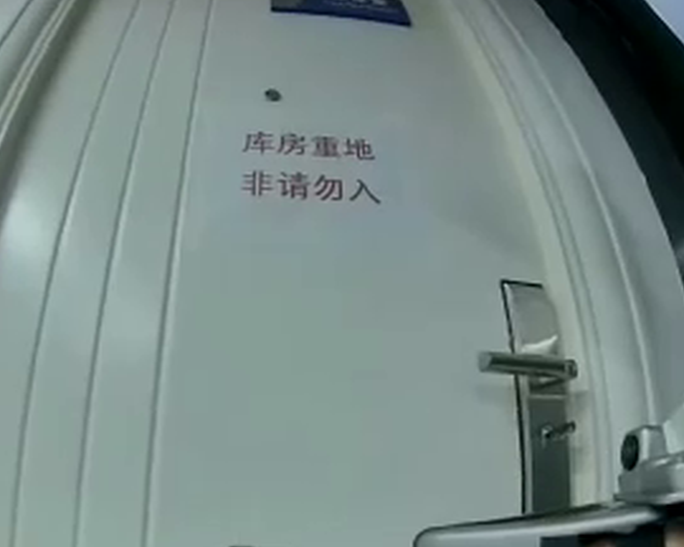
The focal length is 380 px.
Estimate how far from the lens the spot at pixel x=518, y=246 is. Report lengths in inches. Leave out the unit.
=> 22.4
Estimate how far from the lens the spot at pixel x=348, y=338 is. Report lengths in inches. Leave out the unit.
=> 17.4
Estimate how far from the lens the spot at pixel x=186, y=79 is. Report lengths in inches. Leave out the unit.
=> 23.3
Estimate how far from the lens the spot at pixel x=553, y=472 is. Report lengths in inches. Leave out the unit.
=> 16.6
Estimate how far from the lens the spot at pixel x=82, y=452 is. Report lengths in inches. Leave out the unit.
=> 12.1
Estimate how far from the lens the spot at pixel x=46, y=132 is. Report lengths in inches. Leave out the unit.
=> 19.4
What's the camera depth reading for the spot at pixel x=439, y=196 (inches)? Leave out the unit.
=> 22.6
